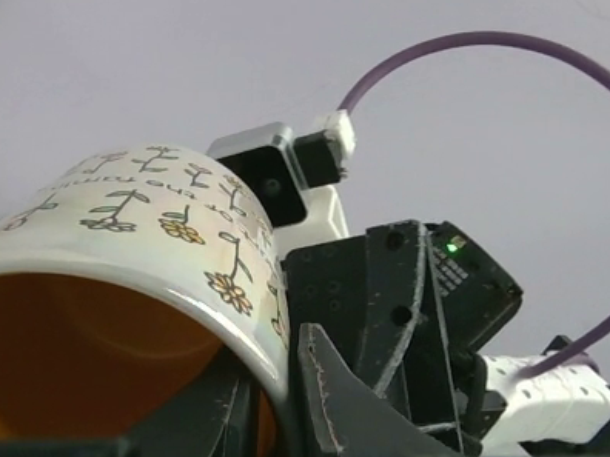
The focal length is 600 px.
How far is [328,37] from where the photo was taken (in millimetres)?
765

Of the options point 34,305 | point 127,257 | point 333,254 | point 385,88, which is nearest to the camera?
point 127,257

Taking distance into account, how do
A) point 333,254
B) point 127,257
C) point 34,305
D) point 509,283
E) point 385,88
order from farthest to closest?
1. point 385,88
2. point 509,283
3. point 333,254
4. point 34,305
5. point 127,257

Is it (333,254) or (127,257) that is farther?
(333,254)

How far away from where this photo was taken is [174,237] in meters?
0.119

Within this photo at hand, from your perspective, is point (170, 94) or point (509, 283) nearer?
point (509, 283)

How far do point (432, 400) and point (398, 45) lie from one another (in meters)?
0.618

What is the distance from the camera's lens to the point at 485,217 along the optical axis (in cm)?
77.9

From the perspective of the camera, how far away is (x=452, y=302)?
1.010 feet

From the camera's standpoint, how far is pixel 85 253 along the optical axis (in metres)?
0.103

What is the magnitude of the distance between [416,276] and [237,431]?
144mm

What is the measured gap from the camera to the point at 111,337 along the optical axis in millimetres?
183

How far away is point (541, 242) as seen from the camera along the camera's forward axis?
0.779 metres

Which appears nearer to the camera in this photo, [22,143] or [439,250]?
[439,250]

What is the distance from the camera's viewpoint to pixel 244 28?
2.525 feet

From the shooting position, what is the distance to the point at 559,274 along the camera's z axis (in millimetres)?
783

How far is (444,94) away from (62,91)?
0.494 m

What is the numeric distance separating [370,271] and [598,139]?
0.640 metres

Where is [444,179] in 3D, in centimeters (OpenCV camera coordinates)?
(17.5, -6.1, 77.6)

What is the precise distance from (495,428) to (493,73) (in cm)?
48.9

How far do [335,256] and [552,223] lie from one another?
0.606 metres

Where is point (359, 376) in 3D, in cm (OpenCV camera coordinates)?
(1.7, 4.7, 19.0)

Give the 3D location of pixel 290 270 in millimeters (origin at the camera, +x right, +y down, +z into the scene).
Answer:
(-6, 18, 256)
